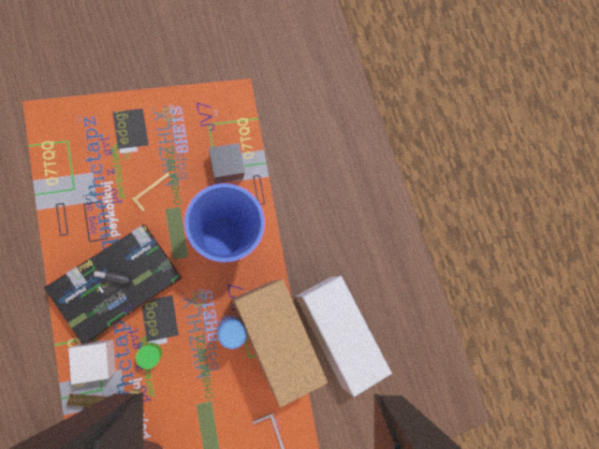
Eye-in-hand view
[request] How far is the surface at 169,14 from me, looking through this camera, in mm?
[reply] 522 mm.
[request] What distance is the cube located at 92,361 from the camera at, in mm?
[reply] It's roughly 429 mm from the lens.
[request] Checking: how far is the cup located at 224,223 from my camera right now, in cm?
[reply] Roughly 49.6 cm from the viewpoint.
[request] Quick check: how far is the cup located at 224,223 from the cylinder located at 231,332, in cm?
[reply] About 13.1 cm apart.
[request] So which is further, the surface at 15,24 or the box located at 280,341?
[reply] The farther one is the surface at 15,24.
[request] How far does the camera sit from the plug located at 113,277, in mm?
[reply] Roughly 437 mm.
